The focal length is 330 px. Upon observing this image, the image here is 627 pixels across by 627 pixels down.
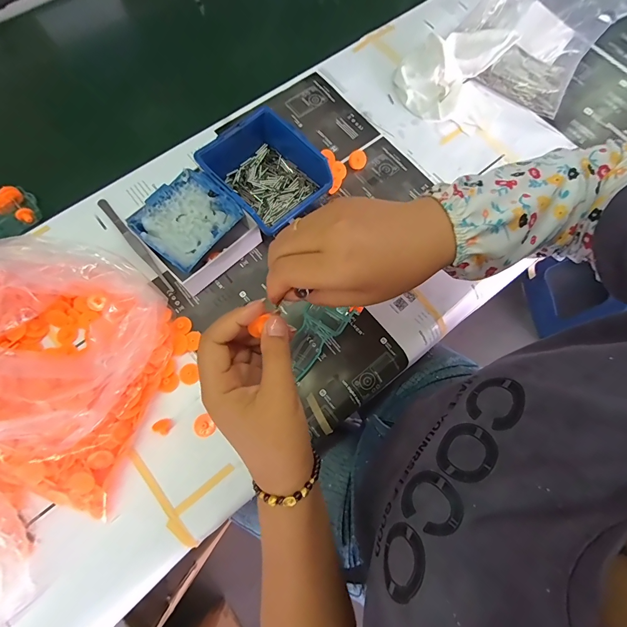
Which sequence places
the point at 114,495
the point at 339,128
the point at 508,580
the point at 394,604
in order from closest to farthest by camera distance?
1. the point at 508,580
2. the point at 394,604
3. the point at 114,495
4. the point at 339,128

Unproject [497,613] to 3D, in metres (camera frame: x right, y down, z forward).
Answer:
(0.086, 0.139, 0.154)

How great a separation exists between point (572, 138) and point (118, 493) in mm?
722

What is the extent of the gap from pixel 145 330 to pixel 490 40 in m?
0.598

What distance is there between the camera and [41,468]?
0.304 metres

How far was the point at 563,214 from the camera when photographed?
26.0 centimetres

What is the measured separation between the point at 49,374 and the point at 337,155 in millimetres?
423

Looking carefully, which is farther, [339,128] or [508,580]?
[339,128]

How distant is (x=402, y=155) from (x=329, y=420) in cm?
36.5

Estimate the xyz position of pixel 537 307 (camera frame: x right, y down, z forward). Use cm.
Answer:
(72.9, -2.0, 108.3)

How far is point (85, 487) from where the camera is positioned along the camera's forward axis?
0.307 meters

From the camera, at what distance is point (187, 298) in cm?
38.7

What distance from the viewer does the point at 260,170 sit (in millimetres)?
425

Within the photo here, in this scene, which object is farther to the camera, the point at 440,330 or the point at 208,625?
the point at 208,625

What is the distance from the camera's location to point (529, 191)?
9.91 inches

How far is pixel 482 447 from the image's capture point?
214 mm

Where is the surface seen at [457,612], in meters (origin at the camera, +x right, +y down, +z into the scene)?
(0.072, 0.149, 0.166)

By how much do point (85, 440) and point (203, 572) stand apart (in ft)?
2.689

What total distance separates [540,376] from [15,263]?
0.442 metres

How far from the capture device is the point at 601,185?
10.31 inches

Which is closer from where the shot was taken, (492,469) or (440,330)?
(492,469)

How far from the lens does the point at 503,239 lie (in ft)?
0.788

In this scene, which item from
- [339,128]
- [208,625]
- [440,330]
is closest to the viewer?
[440,330]
